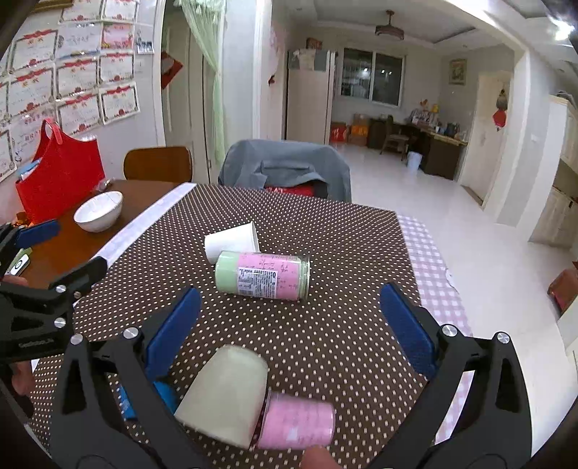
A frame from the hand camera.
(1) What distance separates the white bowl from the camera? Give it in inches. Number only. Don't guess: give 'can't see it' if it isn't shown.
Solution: 18.7
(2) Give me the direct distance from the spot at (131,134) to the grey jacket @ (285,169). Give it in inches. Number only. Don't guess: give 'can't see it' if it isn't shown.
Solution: 39.1
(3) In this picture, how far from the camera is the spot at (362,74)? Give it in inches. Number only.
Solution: 146.8
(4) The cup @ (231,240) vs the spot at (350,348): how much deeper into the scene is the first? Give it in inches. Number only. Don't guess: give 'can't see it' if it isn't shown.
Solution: 3.8
